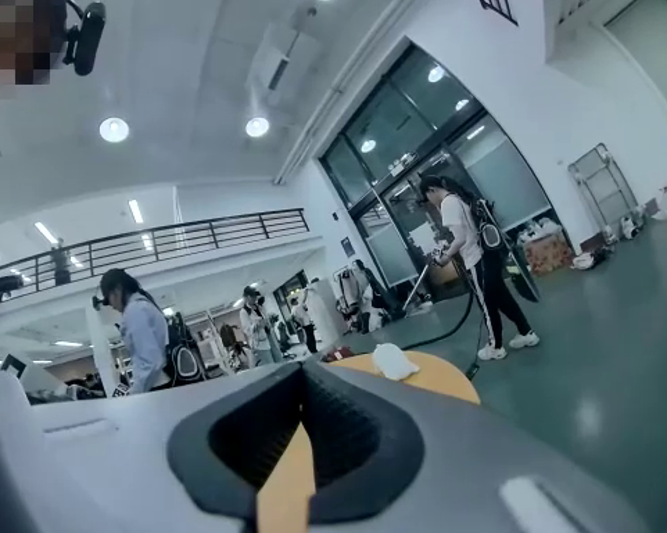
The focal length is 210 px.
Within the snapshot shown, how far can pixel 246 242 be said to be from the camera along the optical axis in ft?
12.169

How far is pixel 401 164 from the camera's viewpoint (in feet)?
10.847

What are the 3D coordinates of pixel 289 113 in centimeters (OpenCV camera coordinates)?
(-81.8, -307.0, 357.3)

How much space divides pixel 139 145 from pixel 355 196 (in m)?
4.181

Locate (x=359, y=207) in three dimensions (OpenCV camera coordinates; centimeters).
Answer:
(54.0, -118.1, 414.7)

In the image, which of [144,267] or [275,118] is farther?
[275,118]

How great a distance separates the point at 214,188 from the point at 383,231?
3.563 metres

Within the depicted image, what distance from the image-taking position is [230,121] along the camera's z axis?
3.137 metres

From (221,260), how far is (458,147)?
4181 millimetres

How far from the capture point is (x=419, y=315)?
3203 mm

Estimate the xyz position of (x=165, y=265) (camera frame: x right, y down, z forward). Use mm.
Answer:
(-2594, -5, 2669)

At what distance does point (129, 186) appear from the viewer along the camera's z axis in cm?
273.8

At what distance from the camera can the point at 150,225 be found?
9.542 ft

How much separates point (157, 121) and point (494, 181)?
17.012 feet

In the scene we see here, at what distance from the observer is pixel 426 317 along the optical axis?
297.7cm

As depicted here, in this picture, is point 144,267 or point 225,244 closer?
point 144,267

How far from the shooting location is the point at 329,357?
2.019 m

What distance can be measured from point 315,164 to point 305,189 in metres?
0.628

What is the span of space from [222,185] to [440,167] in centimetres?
414.1

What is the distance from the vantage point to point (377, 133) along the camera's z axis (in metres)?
3.460
